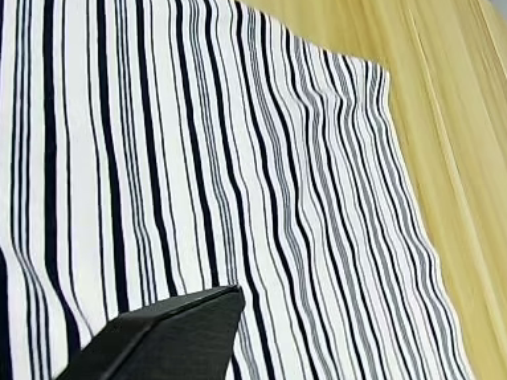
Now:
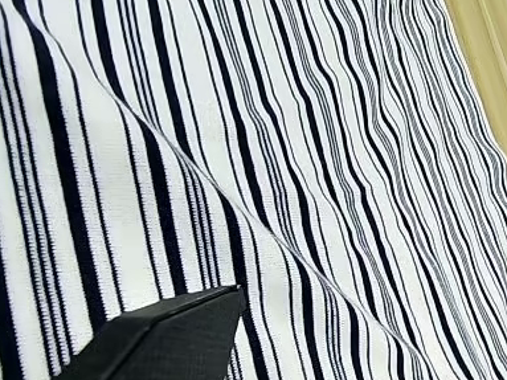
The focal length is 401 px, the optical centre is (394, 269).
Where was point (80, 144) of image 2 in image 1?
out of view
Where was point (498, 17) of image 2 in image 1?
[450, 117]
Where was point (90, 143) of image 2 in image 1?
out of view
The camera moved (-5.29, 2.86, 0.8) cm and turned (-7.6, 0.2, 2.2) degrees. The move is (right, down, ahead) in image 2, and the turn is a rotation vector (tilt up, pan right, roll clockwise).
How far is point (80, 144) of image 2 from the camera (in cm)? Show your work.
Match in image 1: out of view, so can't triangulate
Estimated depth ~ 10.6 cm
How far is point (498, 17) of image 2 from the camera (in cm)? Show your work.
Match in image 1: (450, 117)
Lens distortion: small
With the camera's turn undone = (450, 117) rotated by (7.6, -0.2, -2.2) degrees = (445, 50)
Disparity in x = 445 - 498 = -53 px
Pixels from centre = 445 - 394 = 51 px
Depth = (focal length * move right - pixels from centre * move ahead) / disparity = (401 * (-5.29) - 51 * 0.8) / (-53) = (-2121.29 - 40.8) / (-53) = -2162.09 / (-53) = 40.8 cm
